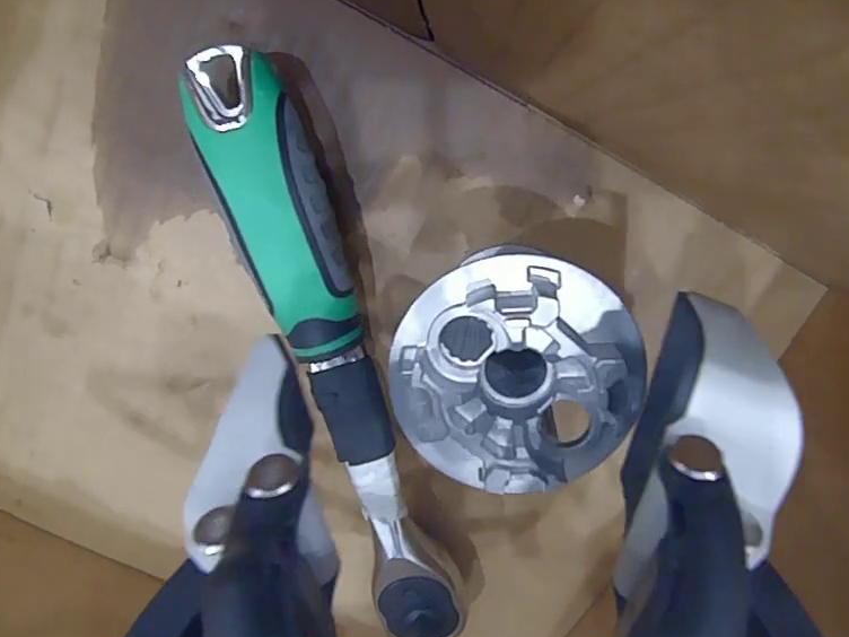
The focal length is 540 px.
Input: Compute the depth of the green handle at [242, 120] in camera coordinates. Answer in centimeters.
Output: The depth is 13.4 centimeters.
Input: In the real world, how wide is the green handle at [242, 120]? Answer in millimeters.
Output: 27 millimeters
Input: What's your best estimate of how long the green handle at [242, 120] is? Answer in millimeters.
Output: Around 87 millimeters long.
